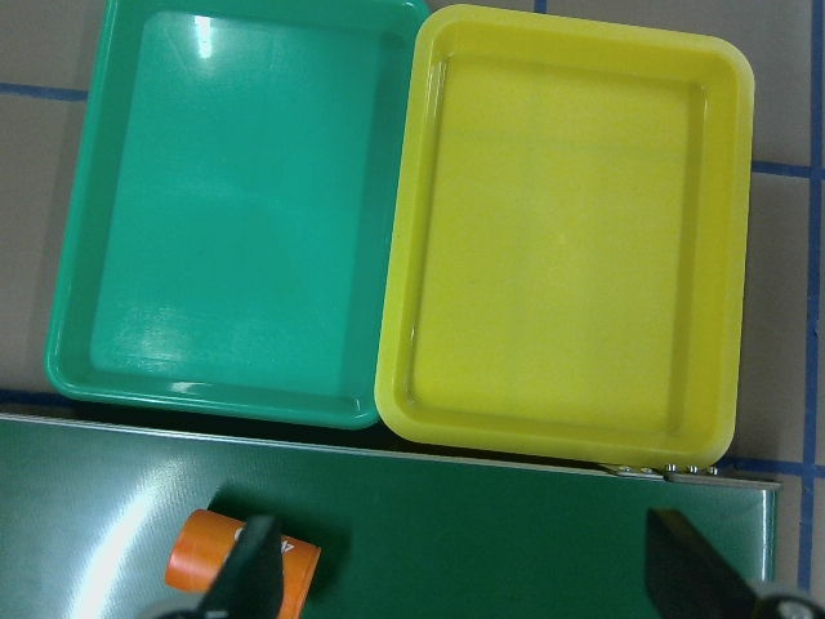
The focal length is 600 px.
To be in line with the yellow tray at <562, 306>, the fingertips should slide 10.1 centimeters right.
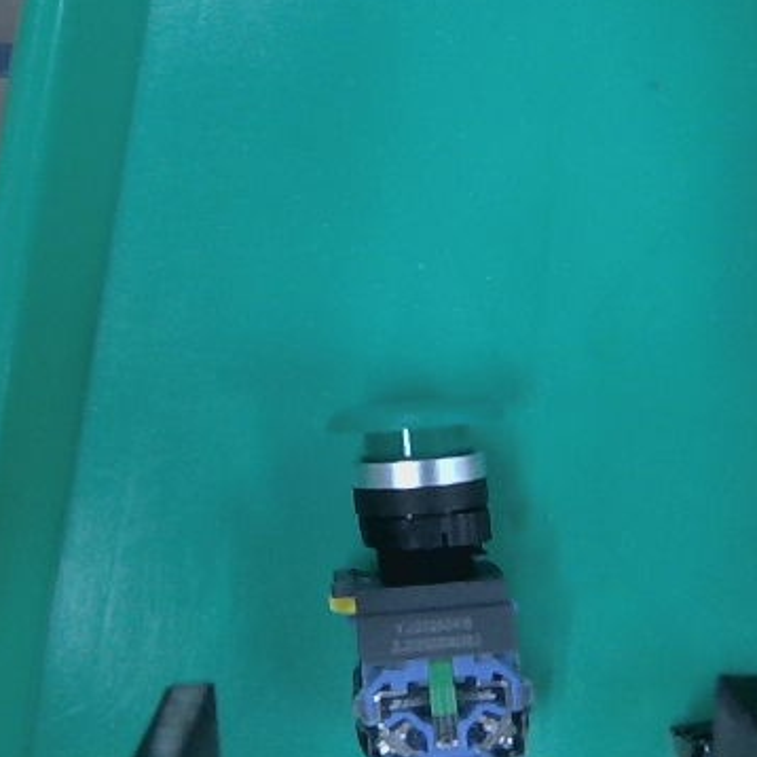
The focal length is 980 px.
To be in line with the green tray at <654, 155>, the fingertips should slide 5.3 centimeters right.
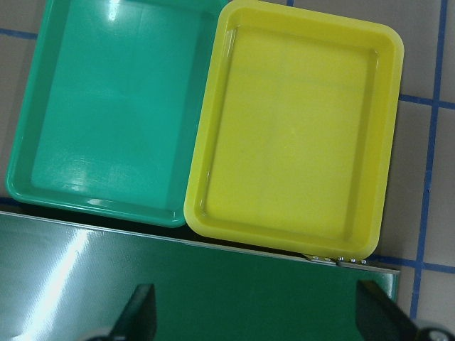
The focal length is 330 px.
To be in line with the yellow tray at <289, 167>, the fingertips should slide 7.3 centimeters right.
